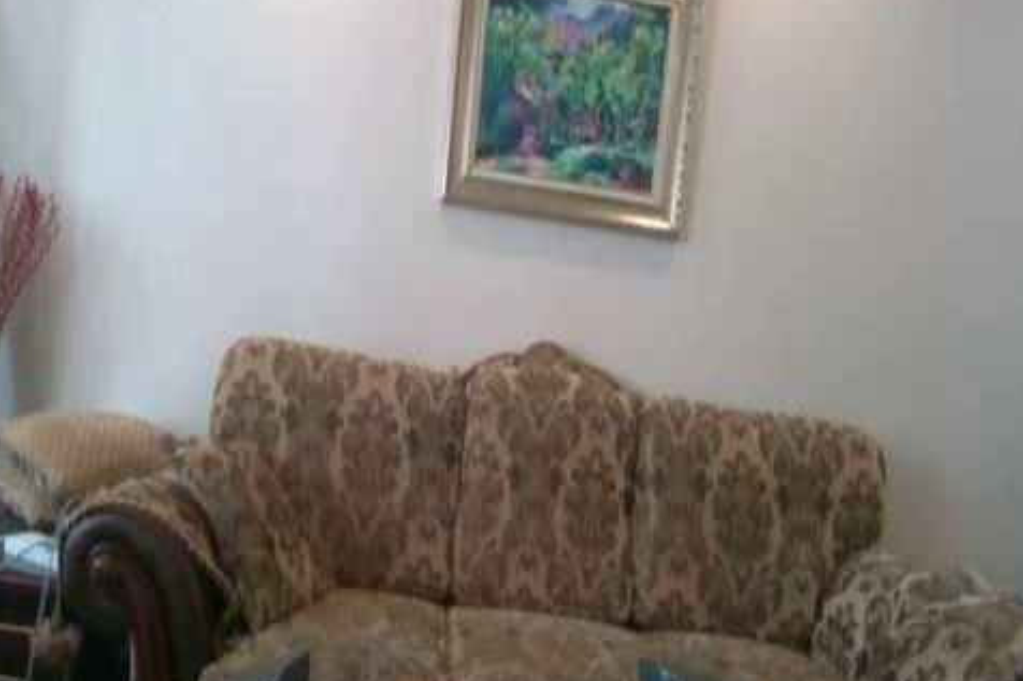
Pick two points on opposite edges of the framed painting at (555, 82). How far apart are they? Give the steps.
Actual size ≈ 77.7 cm
Edges: (455, 72), (697, 98)
Size in pixels = √((697 − 455)² + (98 − 72)²) = 243 px
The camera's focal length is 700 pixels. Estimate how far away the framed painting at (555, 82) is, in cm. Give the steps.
Depth = focal length × actual size ÷ size in pixels = 700 × 77.7 ÷ 243 = 223.8 cm
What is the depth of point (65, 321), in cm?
227.0
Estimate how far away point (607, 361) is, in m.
2.294
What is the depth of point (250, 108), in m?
2.247
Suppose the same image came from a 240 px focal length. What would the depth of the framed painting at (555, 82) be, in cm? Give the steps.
Depth = focal length × actual size ÷ size in pixels = 240 × 77.7 ÷ 243 = 76.7 cm
